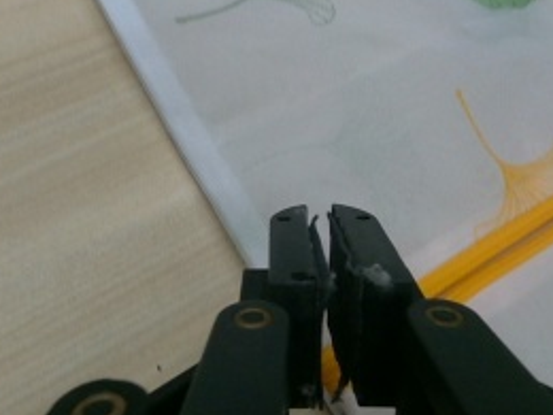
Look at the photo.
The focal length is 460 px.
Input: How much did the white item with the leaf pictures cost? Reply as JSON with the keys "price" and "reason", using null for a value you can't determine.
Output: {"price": null, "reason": "No price can be seen, so I can't tell from the photo what it cost."}
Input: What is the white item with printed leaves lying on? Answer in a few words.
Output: A light wood-grain surface.
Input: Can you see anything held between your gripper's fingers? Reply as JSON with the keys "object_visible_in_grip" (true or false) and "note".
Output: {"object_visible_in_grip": false, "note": "The black fingers are close together and no object can be clearly seen held between them."}
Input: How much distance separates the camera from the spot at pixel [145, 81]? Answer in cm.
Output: The spot at pixel [145, 81] sits about 14.4 centimetres away.
